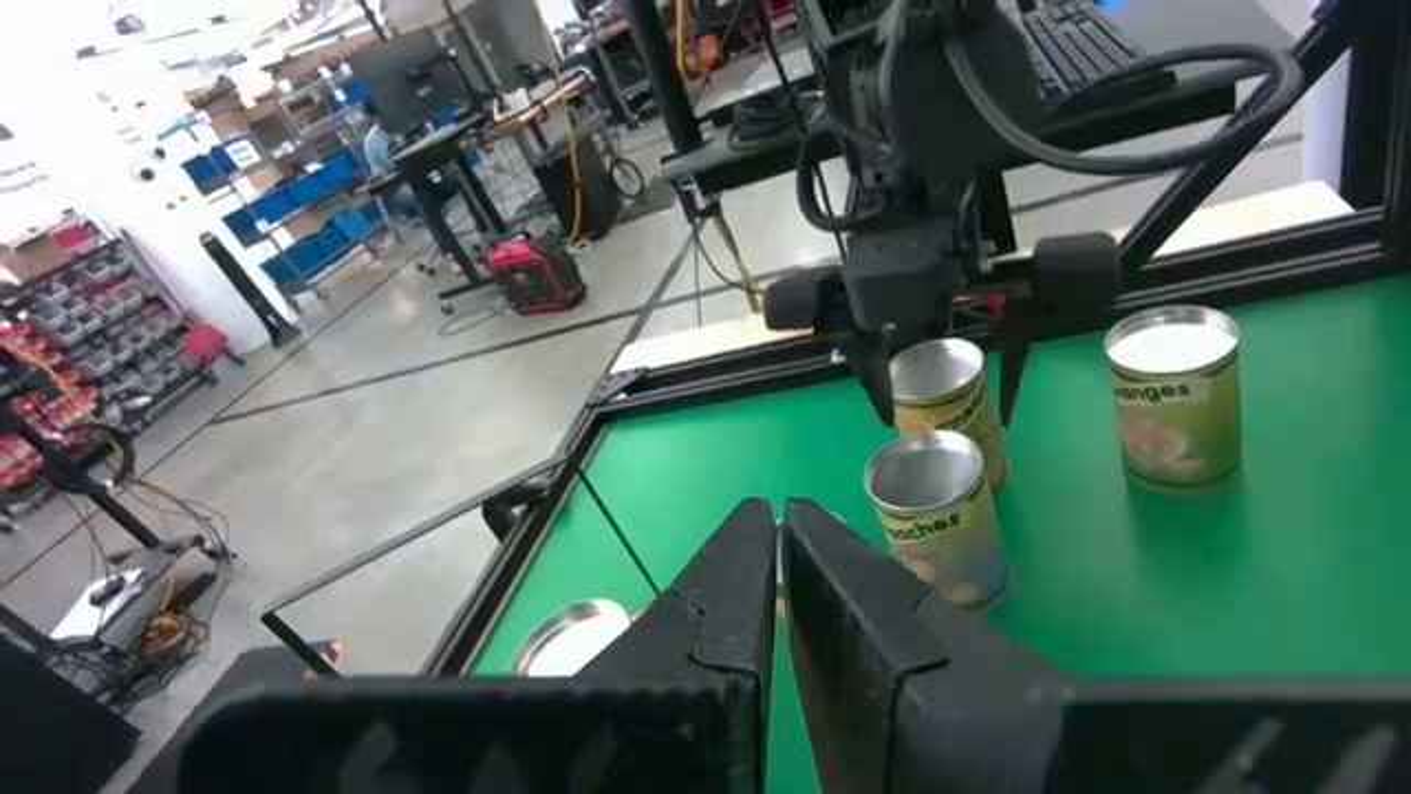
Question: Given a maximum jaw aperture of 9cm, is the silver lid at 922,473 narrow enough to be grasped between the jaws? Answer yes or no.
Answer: yes

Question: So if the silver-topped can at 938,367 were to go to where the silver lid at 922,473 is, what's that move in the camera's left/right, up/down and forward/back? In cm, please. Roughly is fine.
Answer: 3cm to the left, then 6cm down, then 6cm back

